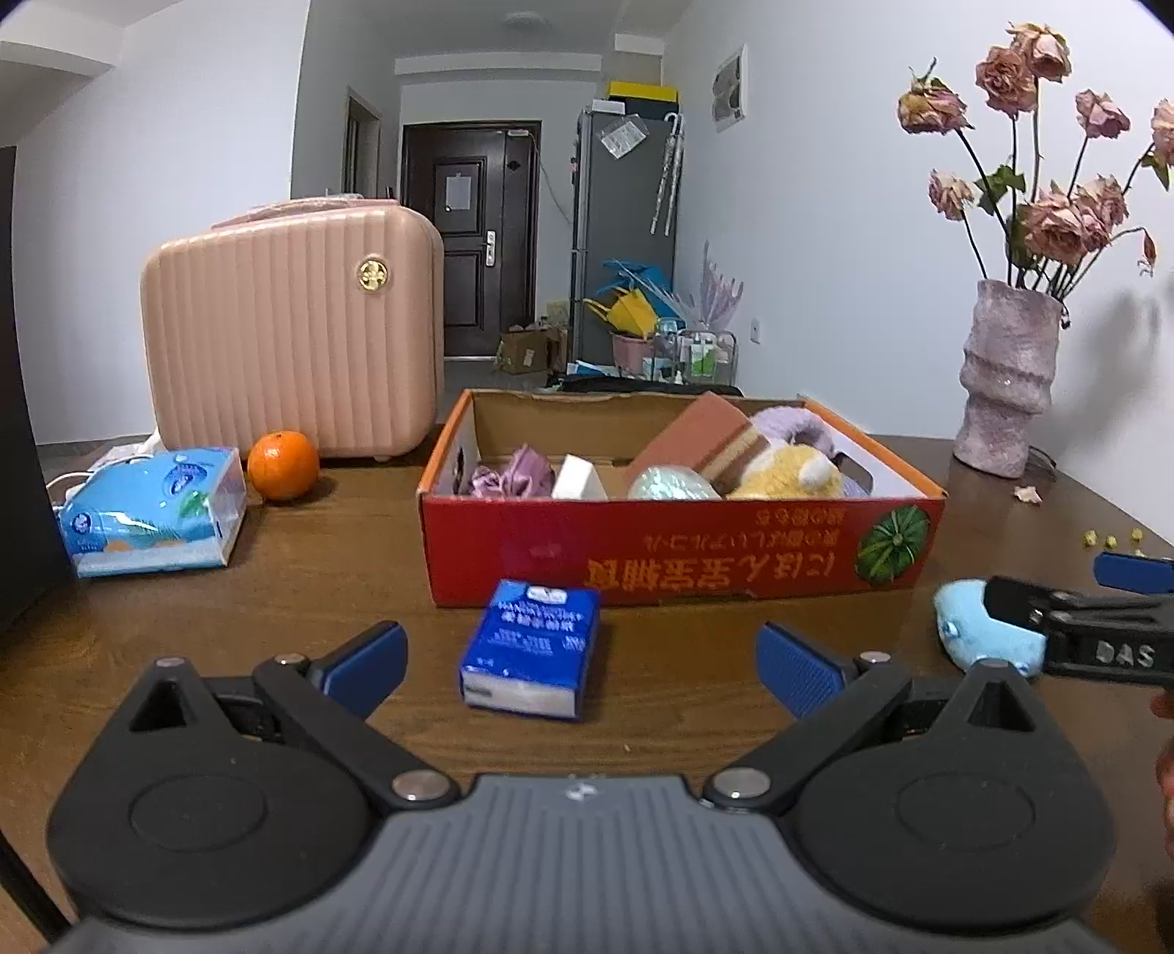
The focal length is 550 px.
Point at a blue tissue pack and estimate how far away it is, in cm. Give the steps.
Position in the image: (529, 646)
Opposite edges: (470, 639), (592, 658)
Size in pixels = sqrt((592 - 470)**2 + (658 - 639)**2) = 123 px
True size ~ 5.6 cm
Depth = focal length * true size / size in pixels = 550 * 5.6 / 123 = 25.0 cm
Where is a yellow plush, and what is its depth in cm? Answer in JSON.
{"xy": [789, 470], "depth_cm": 32.1}
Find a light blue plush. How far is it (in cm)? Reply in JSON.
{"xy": [984, 635], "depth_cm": 22.9}
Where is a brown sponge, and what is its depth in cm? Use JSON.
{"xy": [697, 439], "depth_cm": 38.2}
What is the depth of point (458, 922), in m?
0.037
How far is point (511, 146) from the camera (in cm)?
394.0
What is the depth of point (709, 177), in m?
2.171
